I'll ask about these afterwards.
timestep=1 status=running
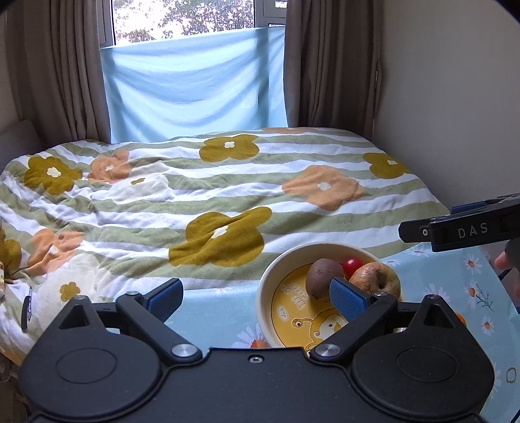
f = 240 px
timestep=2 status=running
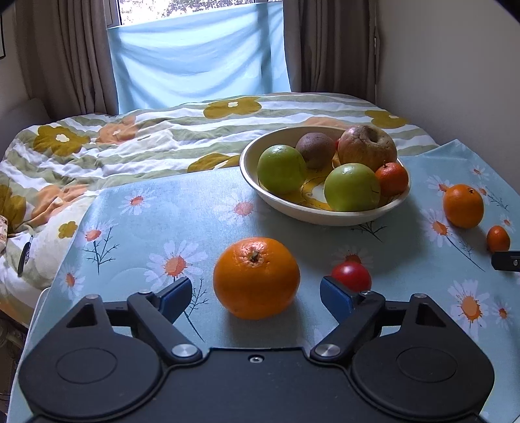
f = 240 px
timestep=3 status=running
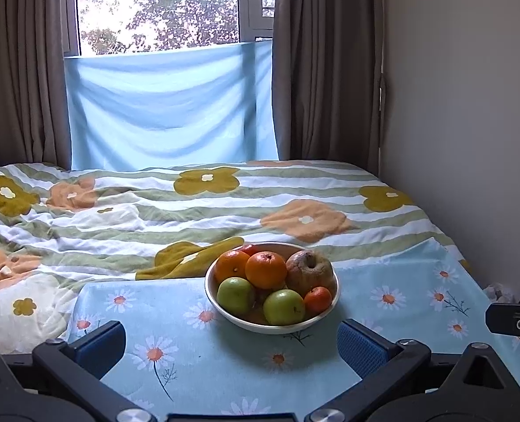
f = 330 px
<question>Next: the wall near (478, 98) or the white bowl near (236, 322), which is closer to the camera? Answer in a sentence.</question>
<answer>Of the white bowl near (236, 322) and the wall near (478, 98), the one nearer the lens is the white bowl.</answer>
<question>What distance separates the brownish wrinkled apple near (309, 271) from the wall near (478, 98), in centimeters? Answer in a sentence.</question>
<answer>The Euclidean distance from the brownish wrinkled apple near (309, 271) to the wall near (478, 98) measures 97.8 centimeters.</answer>
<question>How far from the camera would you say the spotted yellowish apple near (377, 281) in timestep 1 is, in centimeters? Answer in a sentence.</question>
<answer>The distance from the camera to the spotted yellowish apple near (377, 281) in timestep 1 comes out to 26.4 centimeters.</answer>
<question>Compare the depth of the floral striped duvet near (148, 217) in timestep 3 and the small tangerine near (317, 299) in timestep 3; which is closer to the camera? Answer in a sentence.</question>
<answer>Measured from the camera, the closer of the floral striped duvet near (148, 217) in timestep 3 and the small tangerine near (317, 299) in timestep 3 is the small tangerine.</answer>
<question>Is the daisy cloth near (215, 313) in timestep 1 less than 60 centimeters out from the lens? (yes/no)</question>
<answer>yes</answer>
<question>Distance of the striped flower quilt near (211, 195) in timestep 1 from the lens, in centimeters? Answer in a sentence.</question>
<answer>The striped flower quilt near (211, 195) in timestep 1 sits 82.3 centimeters from the camera.</answer>
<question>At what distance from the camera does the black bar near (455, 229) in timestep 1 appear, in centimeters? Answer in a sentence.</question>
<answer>Looking through the camera, the black bar near (455, 229) in timestep 1 is about 11.9 centimeters away.</answer>
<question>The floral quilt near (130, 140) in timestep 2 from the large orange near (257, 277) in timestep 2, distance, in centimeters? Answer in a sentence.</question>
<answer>From the floral quilt near (130, 140) in timestep 2 to the large orange near (257, 277) in timestep 2 it is 106.1 centimeters.</answer>
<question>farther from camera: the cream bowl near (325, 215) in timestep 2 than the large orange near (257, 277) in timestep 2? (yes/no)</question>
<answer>yes</answer>
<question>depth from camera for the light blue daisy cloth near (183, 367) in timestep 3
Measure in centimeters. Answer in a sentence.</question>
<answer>From the lens, the light blue daisy cloth near (183, 367) in timestep 3 is about 37.3 centimeters away.</answer>
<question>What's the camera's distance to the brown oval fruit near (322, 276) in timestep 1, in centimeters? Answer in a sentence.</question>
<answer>The depth of the brown oval fruit near (322, 276) in timestep 1 is 30.1 centimeters.</answer>
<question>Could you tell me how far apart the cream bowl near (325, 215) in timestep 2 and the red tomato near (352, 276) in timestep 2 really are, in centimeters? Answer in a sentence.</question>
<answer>The direct distance between the cream bowl near (325, 215) in timestep 2 and the red tomato near (352, 276) in timestep 2 works out to 5.7 centimeters.</answer>
